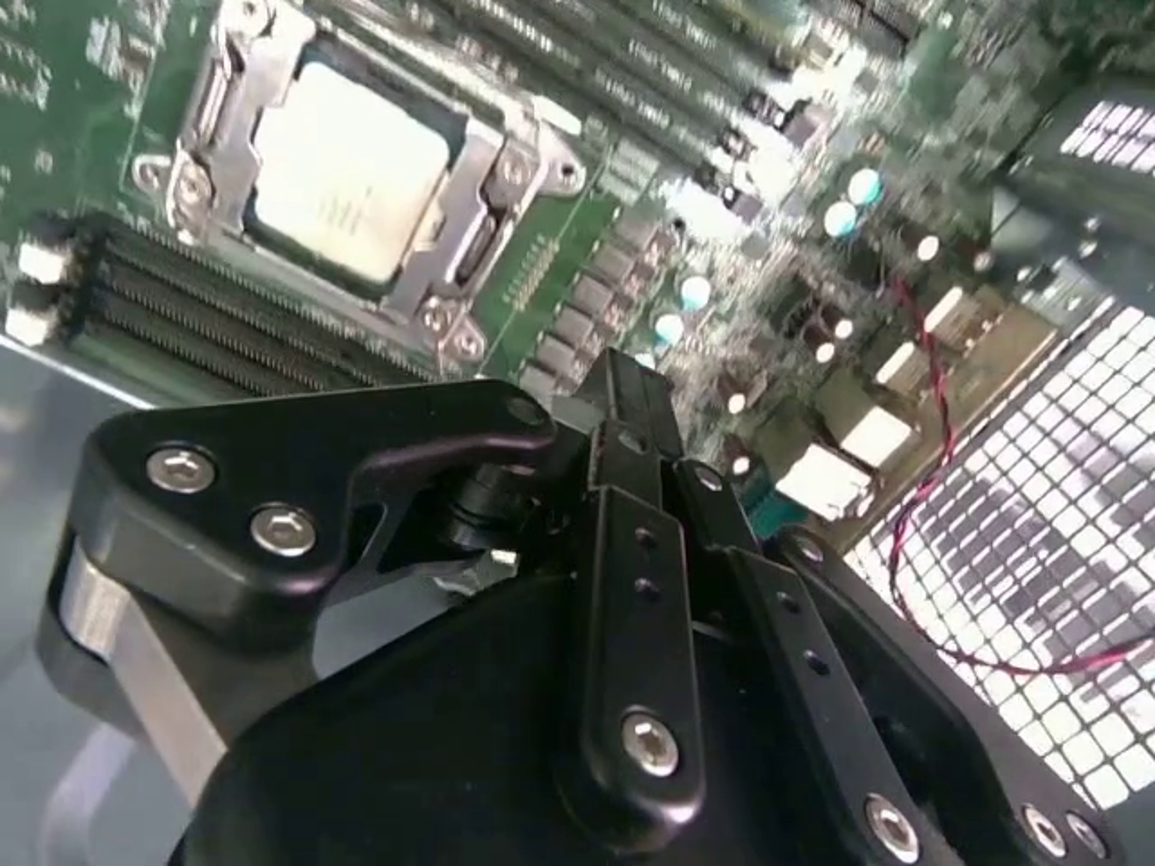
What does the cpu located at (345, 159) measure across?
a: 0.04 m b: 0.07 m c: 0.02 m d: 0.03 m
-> a: 0.04 m
